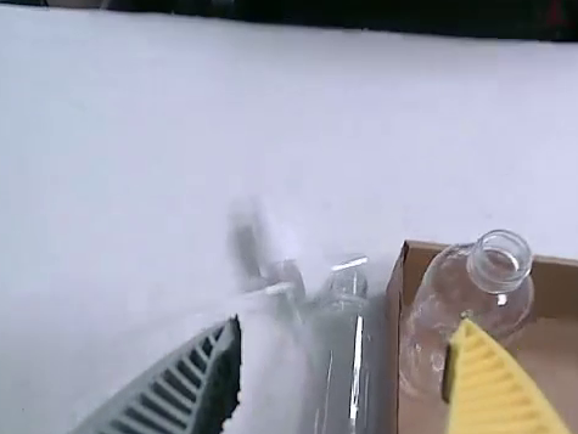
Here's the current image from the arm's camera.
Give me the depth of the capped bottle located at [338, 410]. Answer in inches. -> 10.8
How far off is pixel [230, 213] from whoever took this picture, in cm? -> 33.9
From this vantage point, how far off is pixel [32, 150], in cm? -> 36.3
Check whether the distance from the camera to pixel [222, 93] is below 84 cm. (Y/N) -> Y.
